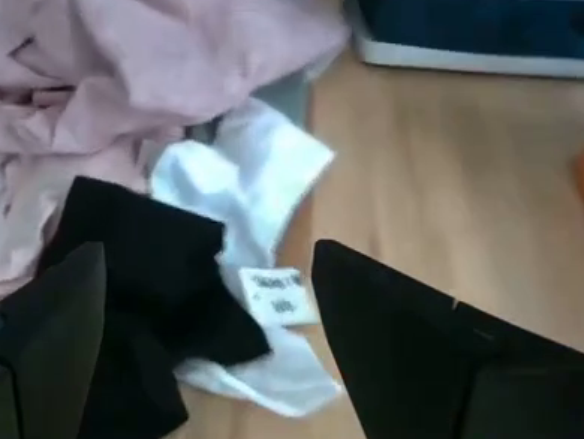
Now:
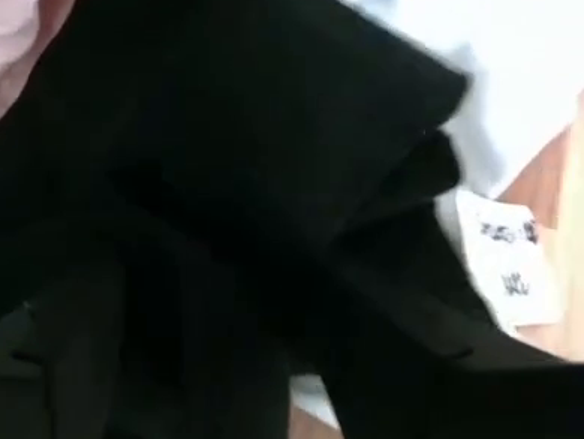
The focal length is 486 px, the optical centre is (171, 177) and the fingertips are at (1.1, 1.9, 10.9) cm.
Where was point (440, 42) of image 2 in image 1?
[219, 205]
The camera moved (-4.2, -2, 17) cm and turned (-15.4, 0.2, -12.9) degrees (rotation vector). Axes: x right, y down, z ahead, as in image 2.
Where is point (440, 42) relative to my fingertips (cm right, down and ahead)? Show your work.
In image 1: (219, 205)
Lens distortion: small
With the camera's turn undone = (219, 205) rotated by (15.4, -0.2, 12.9) degrees = (225, 84)
Disparity in x = 225 − 440 = -215 px
Pixels from centre = 225 − 171 = 54 px
Depth = (focal length × move right − pixels from centre × move ahead) ÷ disparity = (486 × (-4.2) − 54 × 17) ÷ (-215) = (-2041.2 − 918) ÷ (-215) = -2959.2 ÷ (-215) = 13.8 cm
Right of the camera = (x − centre x) × depth ÷ focal length = (440 − 171) × 13.8 ÷ 486 = 7.6 cm
Down from the camera = (y − centre y) × depth ÷ focal length = (42 − 177) × 13.8 ÷ 486 = -3.8 cm
From the fingertips = (right, down, depth) − fingertips = (7.6, -3.8, 13.8) − (1.1, 1.9, 10.9) = (6.5, -5.7, 2.9) cm
Is that point where the fingertips would close? no
